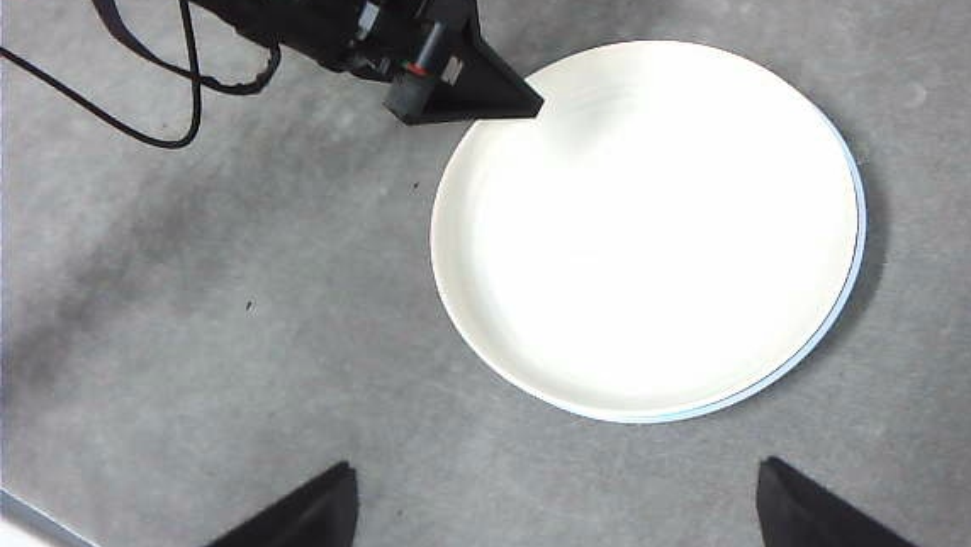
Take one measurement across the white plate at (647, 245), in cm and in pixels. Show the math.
Real size ≈ 20.3 cm
Opposite edges: (490, 365), (807, 100)
Size in the image = √((807 − 490)² + (365 − 100)²) = 413 px
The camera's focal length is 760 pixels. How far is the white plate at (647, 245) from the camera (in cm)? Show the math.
Depth = focal length × real size ÷ size in the image = 760 × 20.3 ÷ 413 = 37.4 cm
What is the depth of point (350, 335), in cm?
42.7
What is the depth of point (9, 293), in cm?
51.9
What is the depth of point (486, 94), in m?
0.39
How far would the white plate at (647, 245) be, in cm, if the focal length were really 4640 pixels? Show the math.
Depth = focal length × real size ÷ size in the image = 4640 × 20.3 ÷ 413 = 228.1 cm
